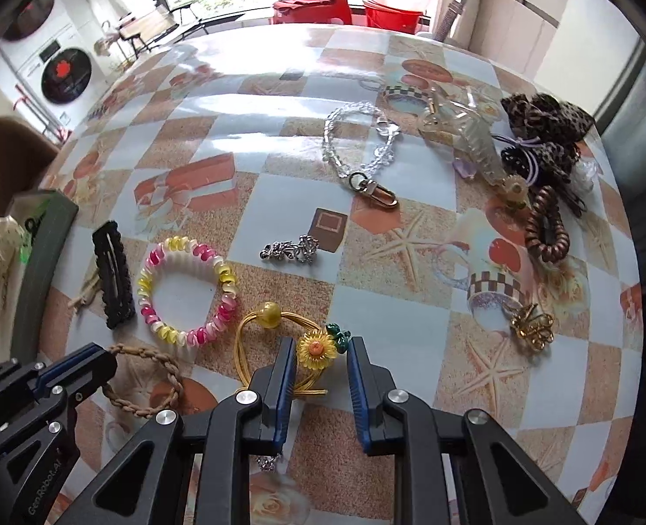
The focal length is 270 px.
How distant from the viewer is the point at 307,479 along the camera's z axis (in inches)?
4.17

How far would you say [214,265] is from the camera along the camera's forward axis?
0.143m

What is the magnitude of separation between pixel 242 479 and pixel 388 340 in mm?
100

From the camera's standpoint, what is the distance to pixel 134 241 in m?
0.161

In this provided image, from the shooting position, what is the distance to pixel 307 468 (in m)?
0.109

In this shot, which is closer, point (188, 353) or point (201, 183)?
point (188, 353)

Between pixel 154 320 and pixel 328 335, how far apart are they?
10.3 centimetres

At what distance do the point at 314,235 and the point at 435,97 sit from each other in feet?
0.445

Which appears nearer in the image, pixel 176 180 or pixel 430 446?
pixel 430 446

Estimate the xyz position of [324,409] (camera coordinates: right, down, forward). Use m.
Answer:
(0.001, 0.073, 0.120)

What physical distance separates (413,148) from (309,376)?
0.165 meters

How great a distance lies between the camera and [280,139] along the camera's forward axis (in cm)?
18.2

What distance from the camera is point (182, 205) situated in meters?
0.168

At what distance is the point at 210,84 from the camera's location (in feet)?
0.726

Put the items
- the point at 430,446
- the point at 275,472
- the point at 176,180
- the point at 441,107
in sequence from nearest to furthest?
the point at 430,446
the point at 275,472
the point at 441,107
the point at 176,180

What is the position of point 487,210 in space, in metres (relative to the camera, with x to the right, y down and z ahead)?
(0.111, -0.037, 0.155)

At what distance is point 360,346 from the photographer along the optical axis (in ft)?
0.359
